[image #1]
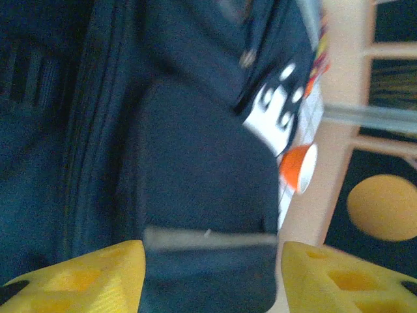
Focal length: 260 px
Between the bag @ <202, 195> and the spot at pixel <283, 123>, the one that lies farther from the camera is the spot at pixel <283, 123>.
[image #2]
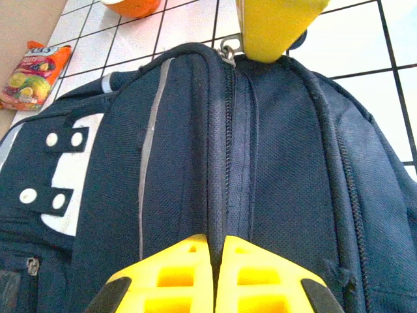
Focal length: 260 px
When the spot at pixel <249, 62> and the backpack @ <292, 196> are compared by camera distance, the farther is the spot at pixel <249, 62>.
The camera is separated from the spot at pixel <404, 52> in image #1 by 558 millimetres.
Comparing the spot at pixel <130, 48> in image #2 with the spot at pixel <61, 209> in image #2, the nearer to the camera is the spot at pixel <61, 209> in image #2.
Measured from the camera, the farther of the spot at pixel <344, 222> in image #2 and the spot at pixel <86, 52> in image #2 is the spot at pixel <86, 52> in image #2.
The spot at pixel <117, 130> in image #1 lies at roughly 139 millimetres from the camera.
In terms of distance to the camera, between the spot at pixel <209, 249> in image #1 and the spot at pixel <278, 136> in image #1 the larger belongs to the spot at pixel <278, 136> in image #1.
